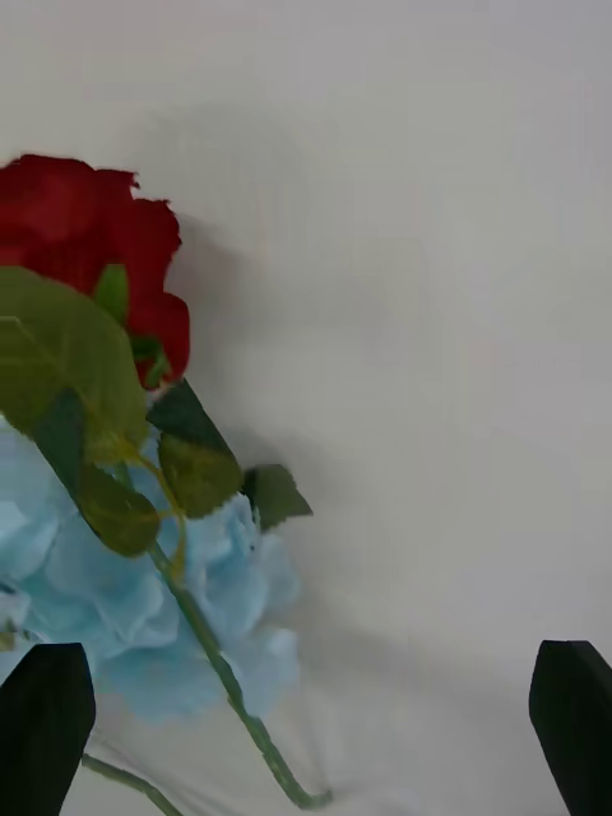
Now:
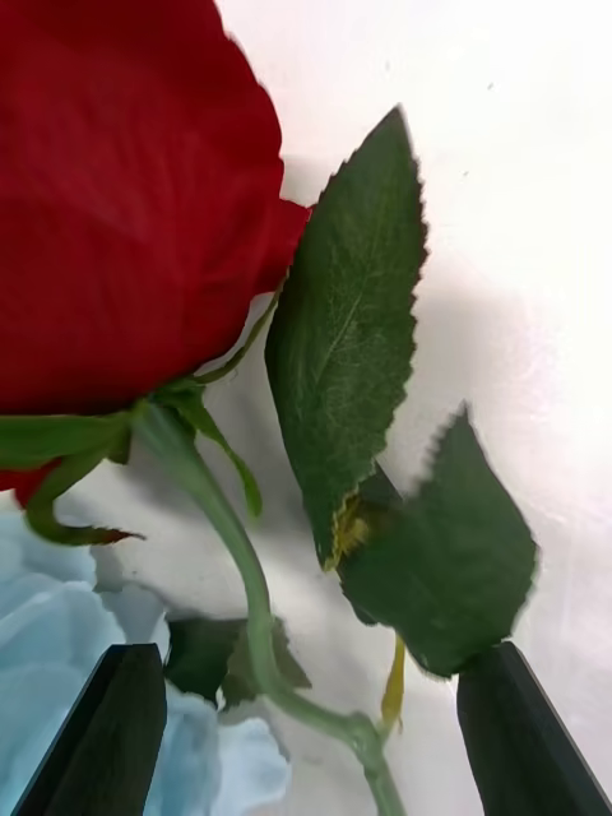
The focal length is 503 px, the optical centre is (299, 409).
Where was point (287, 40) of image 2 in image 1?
[290, 114]
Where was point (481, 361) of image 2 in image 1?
[407, 301]
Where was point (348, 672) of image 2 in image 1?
[334, 507]
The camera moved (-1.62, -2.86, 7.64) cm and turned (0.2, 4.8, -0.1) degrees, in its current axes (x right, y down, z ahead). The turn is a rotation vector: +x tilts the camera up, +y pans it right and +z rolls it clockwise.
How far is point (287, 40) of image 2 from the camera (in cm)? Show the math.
Same point in image 1: (290, 114)
Lens distortion: too large to triangulate
Estimated depth ≈ 10.9 cm
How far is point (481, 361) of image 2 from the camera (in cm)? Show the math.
Same point in image 1: (407, 301)
Lens distortion: small
With the camera's turn undone = (407, 301) rotated by (-0.2, -4.8, 0.1) degrees = (364, 305)
Disparity in x = 364 − 481 = -117 px
Pixels from centre = 364 − 299 = 65 px
Depth = (focal length × move right − pixels from centre × move ahead) / disparity = (503 × (-1.62) − 65 × 7.64) / (-117) = (-814.86 − 496.6) / (-117) = -1311.46 / (-117) = 11.2 cm
